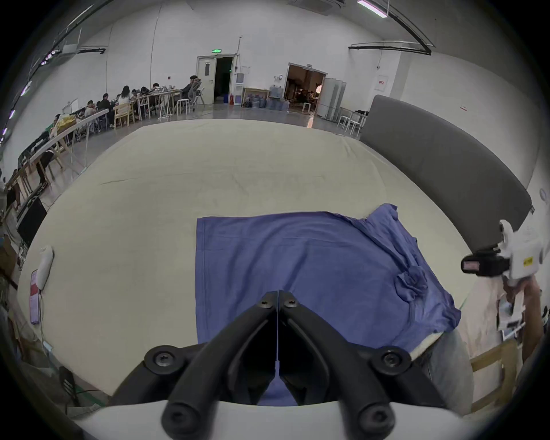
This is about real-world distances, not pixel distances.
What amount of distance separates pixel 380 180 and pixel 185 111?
5359 mm

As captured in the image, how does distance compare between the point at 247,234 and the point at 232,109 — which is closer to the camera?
the point at 247,234

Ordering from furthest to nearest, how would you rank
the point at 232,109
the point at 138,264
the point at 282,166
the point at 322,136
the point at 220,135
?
the point at 232,109 > the point at 322,136 > the point at 220,135 > the point at 282,166 > the point at 138,264

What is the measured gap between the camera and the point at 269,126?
3.384 feet

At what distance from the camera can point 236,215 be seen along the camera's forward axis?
0.364m

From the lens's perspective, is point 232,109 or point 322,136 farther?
point 232,109

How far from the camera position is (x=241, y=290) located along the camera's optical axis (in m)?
0.245

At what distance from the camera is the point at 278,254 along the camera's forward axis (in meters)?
0.303

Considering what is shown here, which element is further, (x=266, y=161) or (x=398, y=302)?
(x=266, y=161)

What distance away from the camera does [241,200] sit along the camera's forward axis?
0.403 m

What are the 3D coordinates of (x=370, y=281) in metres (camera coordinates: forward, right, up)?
(0.283, 0.194, -0.125)

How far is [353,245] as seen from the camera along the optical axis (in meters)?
0.345

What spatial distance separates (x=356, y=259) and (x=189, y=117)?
185.15 inches

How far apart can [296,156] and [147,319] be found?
729mm

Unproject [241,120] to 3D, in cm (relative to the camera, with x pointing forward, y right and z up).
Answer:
(107.4, -25.2, 75.5)

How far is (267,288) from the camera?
0.254 meters

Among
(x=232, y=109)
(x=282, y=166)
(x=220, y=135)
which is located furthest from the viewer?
(x=232, y=109)

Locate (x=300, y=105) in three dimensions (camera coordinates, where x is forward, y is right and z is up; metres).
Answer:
(6.592, 1.242, 5.567)

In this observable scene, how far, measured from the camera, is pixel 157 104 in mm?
3313

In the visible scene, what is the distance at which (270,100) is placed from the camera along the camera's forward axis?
4.951 meters

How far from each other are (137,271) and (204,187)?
0.277 m

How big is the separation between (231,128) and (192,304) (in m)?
0.983

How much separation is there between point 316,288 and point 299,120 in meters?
5.462
